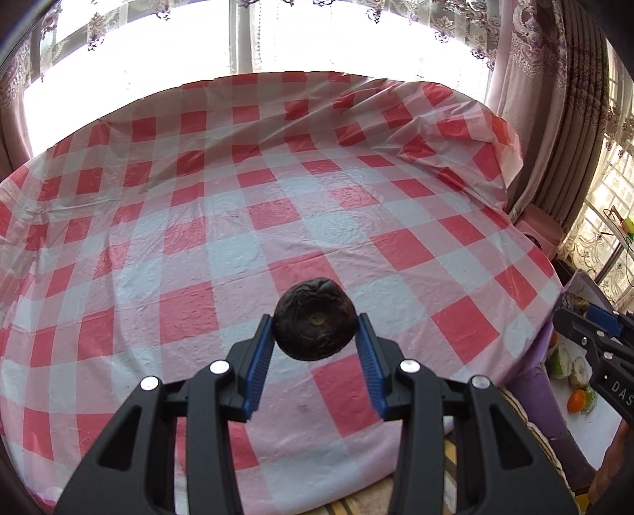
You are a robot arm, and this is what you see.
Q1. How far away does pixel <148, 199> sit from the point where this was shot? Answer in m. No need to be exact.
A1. 0.33

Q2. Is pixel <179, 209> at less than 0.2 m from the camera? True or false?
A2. false

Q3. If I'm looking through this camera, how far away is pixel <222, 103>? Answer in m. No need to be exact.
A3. 0.41

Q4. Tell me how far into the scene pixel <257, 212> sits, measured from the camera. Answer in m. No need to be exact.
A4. 0.29

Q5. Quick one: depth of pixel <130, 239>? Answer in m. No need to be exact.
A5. 0.26

